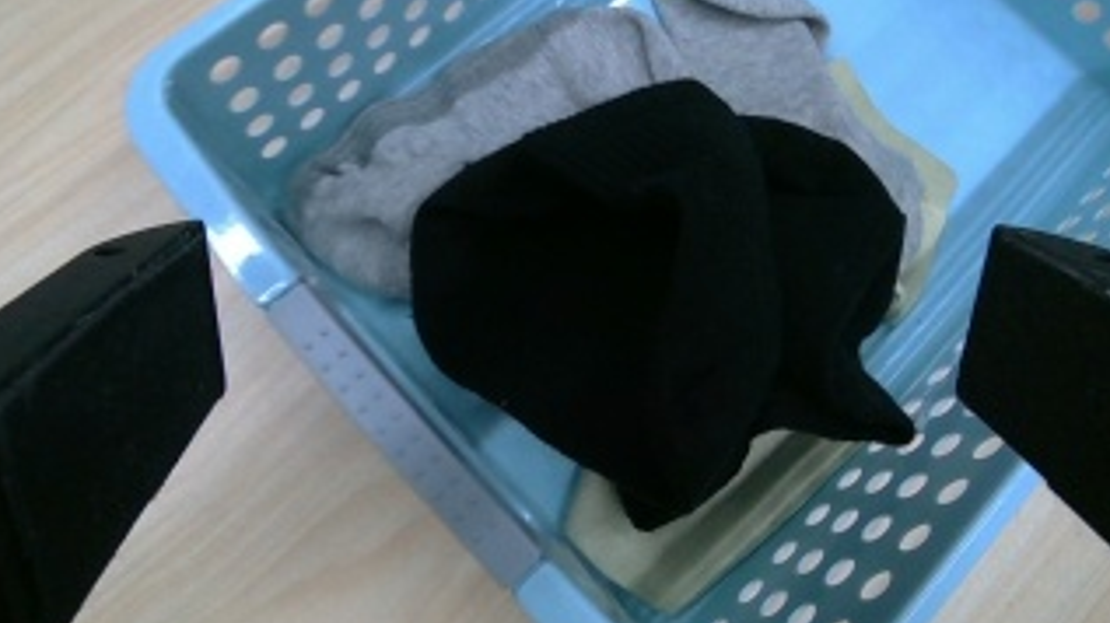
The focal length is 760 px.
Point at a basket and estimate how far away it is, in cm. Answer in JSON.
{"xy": [1055, 40], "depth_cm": 29.7}
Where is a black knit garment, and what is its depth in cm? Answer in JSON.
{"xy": [716, 334], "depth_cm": 17.0}
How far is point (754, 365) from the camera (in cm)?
17.3
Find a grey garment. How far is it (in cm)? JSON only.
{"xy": [744, 26], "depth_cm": 27.6}
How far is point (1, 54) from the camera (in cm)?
26.3
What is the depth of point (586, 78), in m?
0.269
